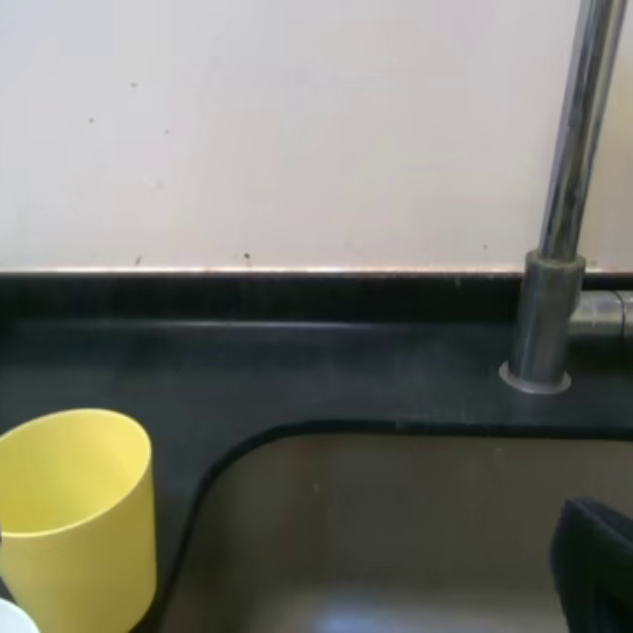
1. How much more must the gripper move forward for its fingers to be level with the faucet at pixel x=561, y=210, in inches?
Roughly 10.9 inches.
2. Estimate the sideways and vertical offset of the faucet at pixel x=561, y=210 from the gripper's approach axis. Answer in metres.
Move the gripper 0.169 metres right and 0.034 metres down.
